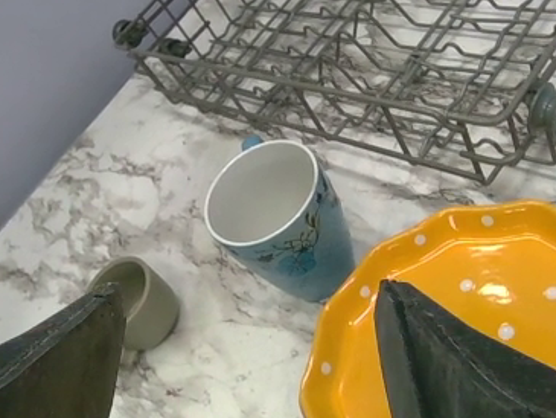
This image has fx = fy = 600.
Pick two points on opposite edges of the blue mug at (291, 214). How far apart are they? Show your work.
True span ≈ 7.5 cm
Edges: (249, 267), (325, 174)
Span in the image = √((325 - 249)² + (267 - 174)²) = 120 px
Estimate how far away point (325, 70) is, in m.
0.585
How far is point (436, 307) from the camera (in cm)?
12.5
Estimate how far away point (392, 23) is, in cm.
57.6
